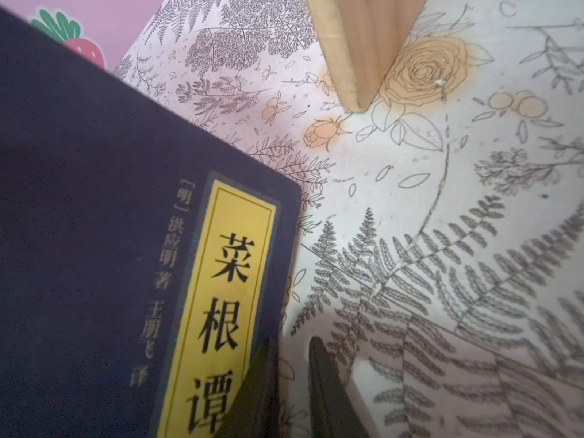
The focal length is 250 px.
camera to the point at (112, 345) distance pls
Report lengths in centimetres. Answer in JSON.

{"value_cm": 6.5}

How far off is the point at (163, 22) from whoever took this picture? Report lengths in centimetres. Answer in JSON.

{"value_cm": 30.1}

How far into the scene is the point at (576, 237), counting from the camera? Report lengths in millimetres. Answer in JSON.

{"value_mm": 79}

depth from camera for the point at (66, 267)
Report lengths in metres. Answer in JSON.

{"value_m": 0.060}

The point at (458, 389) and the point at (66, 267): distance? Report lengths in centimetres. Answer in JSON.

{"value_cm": 11.7}

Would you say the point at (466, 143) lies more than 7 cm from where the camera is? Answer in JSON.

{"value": true}

